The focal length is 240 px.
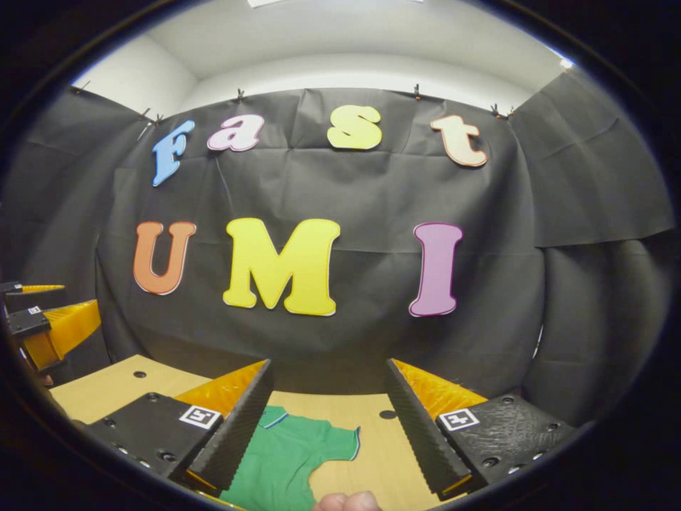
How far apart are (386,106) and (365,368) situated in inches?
42.23

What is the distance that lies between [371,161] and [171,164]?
76.5cm

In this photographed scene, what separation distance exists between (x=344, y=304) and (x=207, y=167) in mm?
716

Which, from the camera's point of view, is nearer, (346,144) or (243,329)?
(243,329)

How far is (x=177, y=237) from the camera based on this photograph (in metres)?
0.631

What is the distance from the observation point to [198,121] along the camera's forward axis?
0.675 metres

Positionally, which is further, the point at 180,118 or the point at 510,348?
the point at 180,118

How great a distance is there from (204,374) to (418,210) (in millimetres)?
959

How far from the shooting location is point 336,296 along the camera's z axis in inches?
24.68

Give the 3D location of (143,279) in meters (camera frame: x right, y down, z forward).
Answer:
(-0.726, 0.095, 0.605)

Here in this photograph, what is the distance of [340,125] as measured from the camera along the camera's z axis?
0.696 m

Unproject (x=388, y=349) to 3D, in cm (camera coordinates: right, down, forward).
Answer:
(14.7, 31.9, 62.6)

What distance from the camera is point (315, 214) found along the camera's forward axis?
649 mm

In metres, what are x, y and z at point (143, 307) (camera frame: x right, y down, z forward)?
(-0.736, 0.215, 0.590)

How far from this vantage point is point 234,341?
0.609 metres

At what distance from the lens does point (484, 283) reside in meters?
0.596

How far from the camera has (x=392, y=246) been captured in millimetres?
632

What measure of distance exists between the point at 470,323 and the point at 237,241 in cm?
77.6

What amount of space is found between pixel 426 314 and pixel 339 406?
1.414 feet

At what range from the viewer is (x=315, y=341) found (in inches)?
24.26
